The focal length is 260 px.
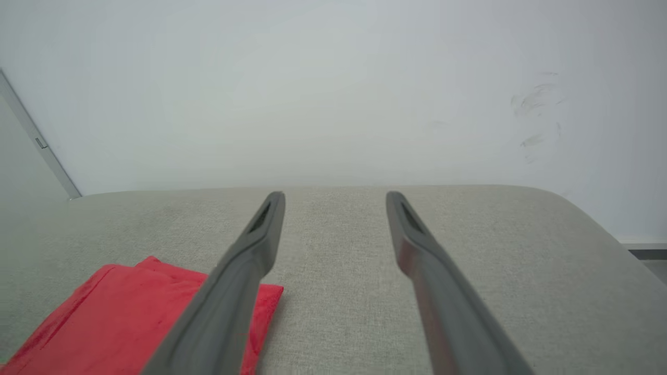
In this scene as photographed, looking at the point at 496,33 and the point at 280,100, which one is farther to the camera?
the point at 280,100

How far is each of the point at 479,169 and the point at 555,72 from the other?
242 millimetres

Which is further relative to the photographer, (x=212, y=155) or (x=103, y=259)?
(x=212, y=155)

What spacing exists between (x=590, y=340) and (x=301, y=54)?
624 millimetres

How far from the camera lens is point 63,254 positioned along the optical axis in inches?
15.05

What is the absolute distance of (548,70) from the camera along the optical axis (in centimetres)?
49.6

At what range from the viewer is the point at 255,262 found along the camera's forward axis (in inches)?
2.95

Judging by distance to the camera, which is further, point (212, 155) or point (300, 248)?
point (212, 155)

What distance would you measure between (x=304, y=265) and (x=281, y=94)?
439mm

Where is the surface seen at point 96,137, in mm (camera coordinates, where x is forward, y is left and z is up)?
(764, 730, 142)

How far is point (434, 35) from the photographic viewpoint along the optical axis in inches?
19.88

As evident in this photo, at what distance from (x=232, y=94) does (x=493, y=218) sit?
609 mm

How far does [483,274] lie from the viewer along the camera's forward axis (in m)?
0.28

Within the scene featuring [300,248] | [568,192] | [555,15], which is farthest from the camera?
[568,192]

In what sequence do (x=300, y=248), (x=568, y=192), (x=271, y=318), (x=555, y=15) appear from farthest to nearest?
(x=568, y=192) > (x=555, y=15) > (x=300, y=248) > (x=271, y=318)

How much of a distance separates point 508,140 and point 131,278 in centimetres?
73.3

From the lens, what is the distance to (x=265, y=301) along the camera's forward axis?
0.25m

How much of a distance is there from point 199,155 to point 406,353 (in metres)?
0.71

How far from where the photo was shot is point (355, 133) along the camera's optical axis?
2.043 feet

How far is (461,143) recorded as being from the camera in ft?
1.95

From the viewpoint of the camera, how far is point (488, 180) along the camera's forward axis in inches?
24.59

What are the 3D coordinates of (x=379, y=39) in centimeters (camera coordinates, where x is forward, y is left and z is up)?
(52.4, -9.7, 29.8)

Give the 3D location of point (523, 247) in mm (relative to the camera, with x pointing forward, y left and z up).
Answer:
(312, -240, -80)
